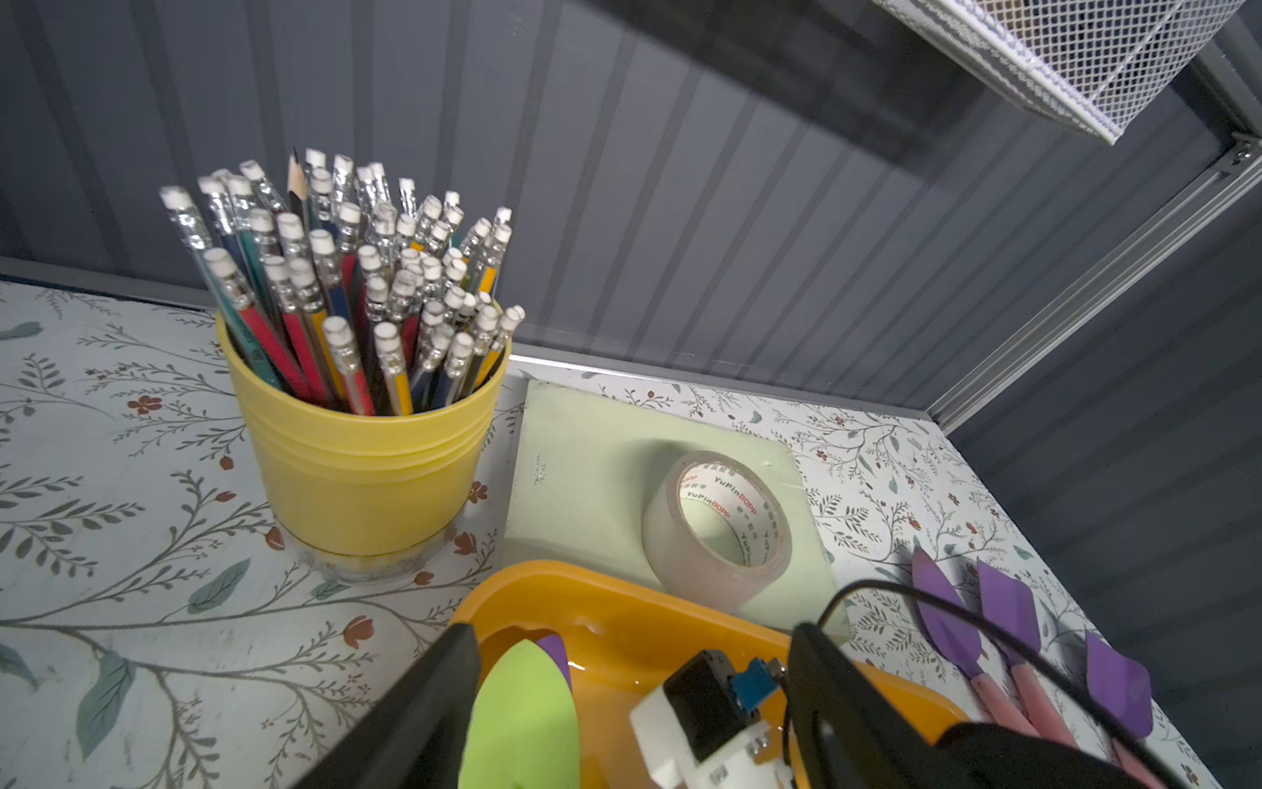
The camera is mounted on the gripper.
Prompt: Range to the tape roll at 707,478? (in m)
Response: 0.341 metres, roughly.

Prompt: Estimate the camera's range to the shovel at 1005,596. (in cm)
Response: That's 47.2 centimetres.

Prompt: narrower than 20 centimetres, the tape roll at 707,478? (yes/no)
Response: yes

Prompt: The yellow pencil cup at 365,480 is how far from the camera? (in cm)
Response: The camera is 19.1 centimetres from the yellow pencil cup at 365,480.

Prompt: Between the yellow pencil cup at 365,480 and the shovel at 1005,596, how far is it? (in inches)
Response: My estimate is 24.0 inches.

